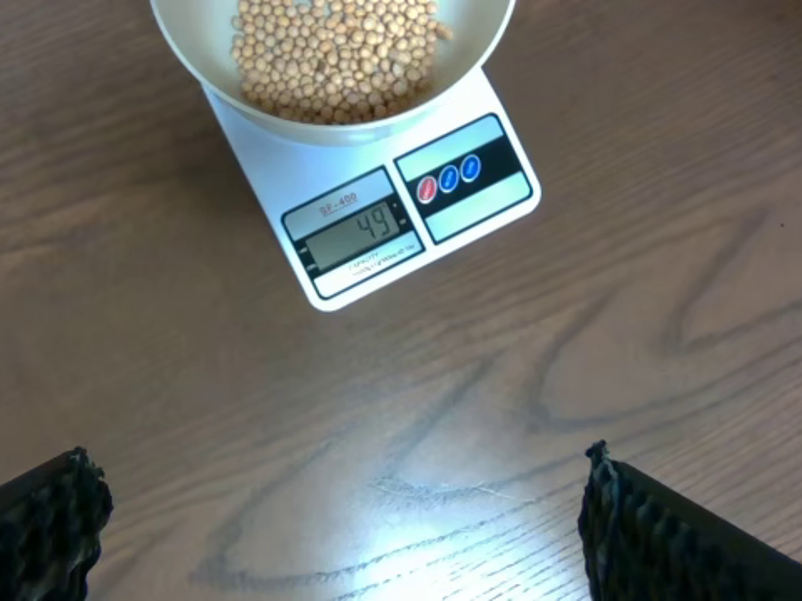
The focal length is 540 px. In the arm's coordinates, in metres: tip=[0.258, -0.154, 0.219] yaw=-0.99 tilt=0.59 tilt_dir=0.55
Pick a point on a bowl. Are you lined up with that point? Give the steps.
Bowl: pixel (206, 34)
Spot straight below the gripper: (339, 408)
Error right in the image ~ -0.072 m
Error up in the image ~ 0.192 m
Image right, in the arm's axes = (cos(yaw), sin(yaw)) = (cos(-0.99), sin(-0.99)) = (0.549, -0.836)
Image up, in the arm's axes = (-sin(yaw), cos(yaw)) = (0.836, 0.549)
Move = error right * image right + error up * image up = -0.072 * (0.549, -0.836) + 0.192 * (0.836, 0.549) = (0.121, 0.166) m
Target = tip + move = (0.258, -0.154) + (0.121, 0.166) = (0.379, 0.012) m
Distance to move = sqrt(0.121**2 + 0.166**2) = 0.205 m
Lined up (within 0.02 m)? 0.205 >= 0.02, so no
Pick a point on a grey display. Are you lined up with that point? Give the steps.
Grey display: pixel (370, 227)
Spot straight below the gripper: (339, 408)
Error right in the image ~ 0.015 m
Error up in the image ~ 0.104 m
Image right, in the arm's axes = (cos(yaw), sin(yaw)) = (cos(-0.99), sin(-0.99)) = (0.549, -0.836)
Image up, in the arm's axes = (-sin(yaw), cos(yaw)) = (0.836, 0.549)
Move = error right * image right + error up * image up = 0.015 * (0.549, -0.836) + 0.104 * (0.836, 0.549) = (0.095, 0.045) m
Target = tip + move = (0.258, -0.154) + (0.095, 0.045) = (0.353, -0.109) m
Distance to move = sqrt(0.095**2 + 0.045**2) = 0.105 m
Lined up (within 0.02 m)? 0.105 >= 0.02, so no
